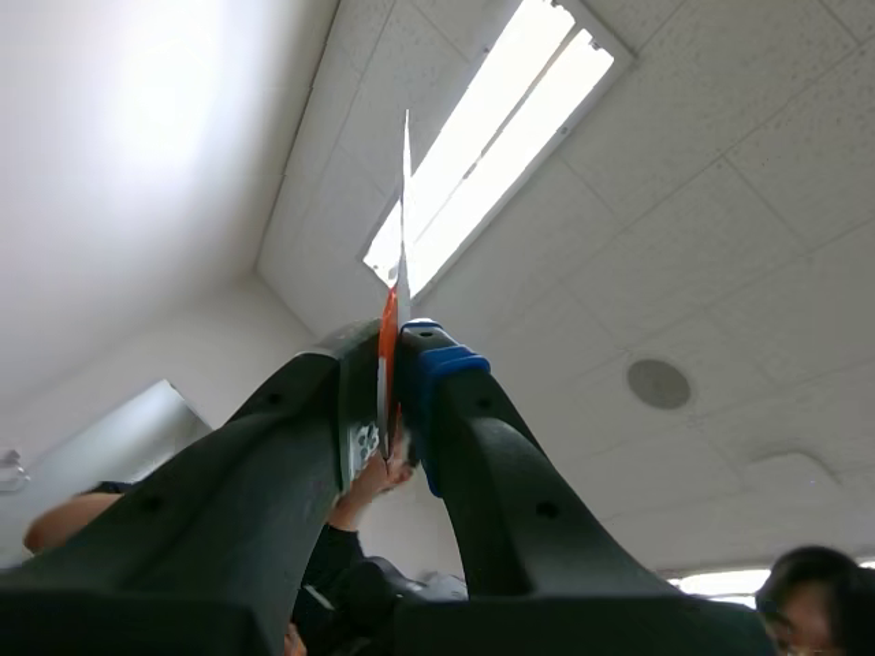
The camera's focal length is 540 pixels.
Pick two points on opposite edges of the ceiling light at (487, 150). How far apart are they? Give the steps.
Real span ≈ 26.4 cm
Edges: (447, 122), (524, 177)
Span in the image = √((524 − 447)² + (177 − 122)²) = 95 px
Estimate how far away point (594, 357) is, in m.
1.704
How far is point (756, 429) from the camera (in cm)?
152.1
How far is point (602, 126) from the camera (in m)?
1.273
